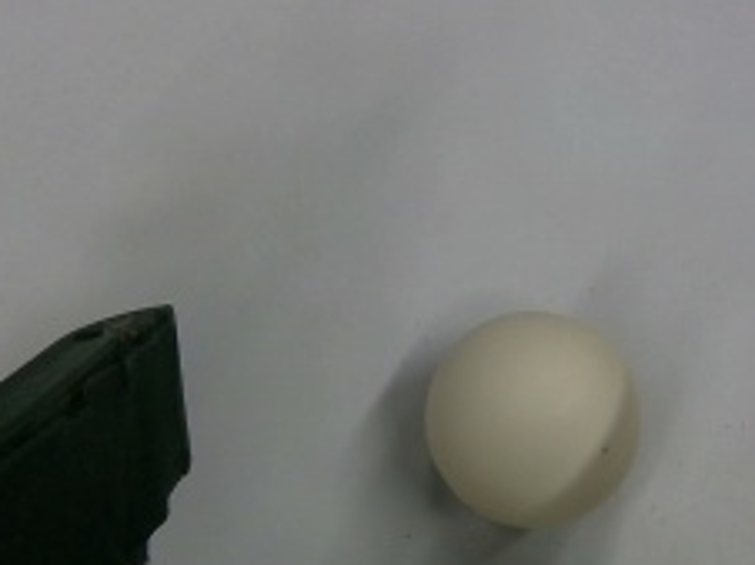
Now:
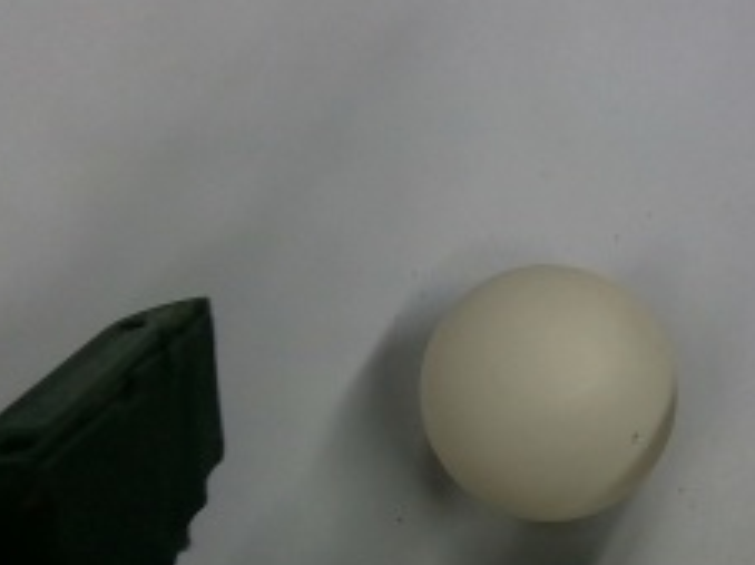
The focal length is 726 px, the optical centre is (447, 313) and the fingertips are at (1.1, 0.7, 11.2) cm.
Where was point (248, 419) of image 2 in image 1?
[266, 448]
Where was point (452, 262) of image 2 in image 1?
[450, 311]
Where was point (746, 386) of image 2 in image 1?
[707, 414]
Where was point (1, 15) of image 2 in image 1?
[51, 97]
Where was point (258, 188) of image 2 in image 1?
[274, 245]
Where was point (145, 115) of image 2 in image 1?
[173, 182]
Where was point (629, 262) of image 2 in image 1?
[602, 309]
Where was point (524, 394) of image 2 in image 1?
[511, 415]
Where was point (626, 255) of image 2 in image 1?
[599, 304]
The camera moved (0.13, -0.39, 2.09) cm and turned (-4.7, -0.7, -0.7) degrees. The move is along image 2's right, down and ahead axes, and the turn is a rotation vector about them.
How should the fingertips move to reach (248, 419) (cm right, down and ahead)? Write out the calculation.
In image 1: (266, 448)
Lens distortion: small
With the camera's turn undone = (266, 448) rotated by (4.7, 0.7, 0.7) degrees = (276, 385)
Disparity in y = 385 - 419 = -34 px
Pixels from centre = 385 - 313 = 72 px
Depth = (focal length × move down - pixels from centre × move ahead) / disparity = (726 × (-0.39) - 72 × 2.09) / (-34) = (-283.14 - 150.48) / (-34) = -433.62 / (-34) = 12.8 cm
Right of the camera = (x - centre x) × depth / focal length = (248 - 447) × 12.8 / 726 = -3.5 cm
Down from the camera = (y - centre y) × depth / focal length = (419 - 313) × 12.8 / 726 = 1.9 cm
From the fingertips = (right, down, depth) - fingertips = (-3.5, 1.9, 12.8) - (1.1, 0.7, 11.2) = (-4.6, 1.2, 1.6) cm
Between the fingers? maybe
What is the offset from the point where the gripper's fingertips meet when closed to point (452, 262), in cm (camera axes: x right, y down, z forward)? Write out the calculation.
In image 1: (450, 311)
Lens distortion: small
With the camera's turn undone = (450, 311) rotated by (4.7, 0.7, 0.7) degrees = (459, 251)
Disparity in y = 251 - 262 = -11 px
Pixels from centre = 251 - 313 = -62 px
Depth = (focal length × move down - pixels from centre × move ahead) / disparity = (726 × (-0.39) - (-62) × 2.09) / (-11) = (-283.14 - (-129.58)) / (-11) = -153.56 / (-11) = 14.0 cm
Right of the camera = (x - centre x) × depth / focal length = (452 - 447) × 14.0 / 726 = 0.1 cm
Down from the camera = (y - centre y) × depth / focal length = (262 - 313) × 14.0 / 726 = -1.0 cm
From the fingertips = (right, down, depth) - fingertips = (0.1, -1.0, 14.0) - (1.1, 0.7, 11.2) = (-1.0, -1.7, 2.8) cm
Between the fingers? no
